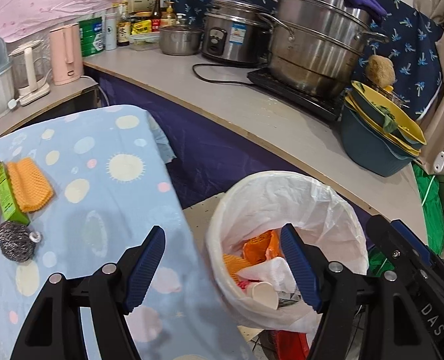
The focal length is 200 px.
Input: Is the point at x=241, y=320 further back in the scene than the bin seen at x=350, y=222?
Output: nope
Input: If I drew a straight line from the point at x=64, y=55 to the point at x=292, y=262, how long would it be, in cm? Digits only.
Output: 89.4
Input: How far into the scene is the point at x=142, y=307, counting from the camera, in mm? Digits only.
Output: 186
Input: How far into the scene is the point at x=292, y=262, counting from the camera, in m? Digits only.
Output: 0.093
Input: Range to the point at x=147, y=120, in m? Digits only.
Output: 0.423
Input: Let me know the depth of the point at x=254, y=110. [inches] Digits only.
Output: 17.8
